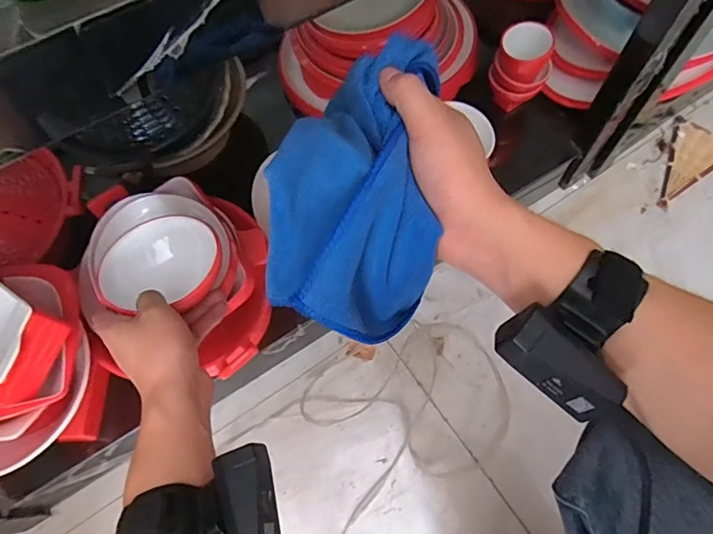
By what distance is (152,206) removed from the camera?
0.570 m

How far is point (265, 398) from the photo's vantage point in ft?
2.393

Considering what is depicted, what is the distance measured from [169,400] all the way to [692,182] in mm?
939

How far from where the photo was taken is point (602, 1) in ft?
2.562

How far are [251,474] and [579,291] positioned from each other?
0.230 meters

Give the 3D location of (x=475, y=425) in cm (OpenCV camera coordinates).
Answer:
(17.2, 23.0, 69.5)

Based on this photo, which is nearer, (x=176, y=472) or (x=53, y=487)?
(x=176, y=472)

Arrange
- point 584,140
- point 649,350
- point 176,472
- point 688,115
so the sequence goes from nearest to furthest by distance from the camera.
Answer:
point 649,350 < point 176,472 < point 584,140 < point 688,115

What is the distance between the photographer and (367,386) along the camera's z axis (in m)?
0.720

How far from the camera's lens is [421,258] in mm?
310

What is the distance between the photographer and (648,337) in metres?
0.266

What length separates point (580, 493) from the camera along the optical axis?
0.350 metres

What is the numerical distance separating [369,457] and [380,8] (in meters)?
0.655

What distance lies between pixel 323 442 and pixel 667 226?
2.253 ft

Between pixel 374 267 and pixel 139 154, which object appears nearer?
pixel 374 267

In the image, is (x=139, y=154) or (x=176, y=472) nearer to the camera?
(x=176, y=472)

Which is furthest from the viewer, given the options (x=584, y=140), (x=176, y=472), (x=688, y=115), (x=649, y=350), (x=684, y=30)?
(x=688, y=115)

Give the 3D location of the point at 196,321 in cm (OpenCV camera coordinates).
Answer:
(-15.2, 5.2, 45.6)

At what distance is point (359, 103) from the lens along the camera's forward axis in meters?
0.321

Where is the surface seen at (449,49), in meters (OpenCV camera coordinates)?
(0.151, -0.353, 0.779)

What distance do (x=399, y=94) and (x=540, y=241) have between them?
0.126 metres

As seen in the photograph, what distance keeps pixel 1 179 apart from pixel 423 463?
0.707 metres

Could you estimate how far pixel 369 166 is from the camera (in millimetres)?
283
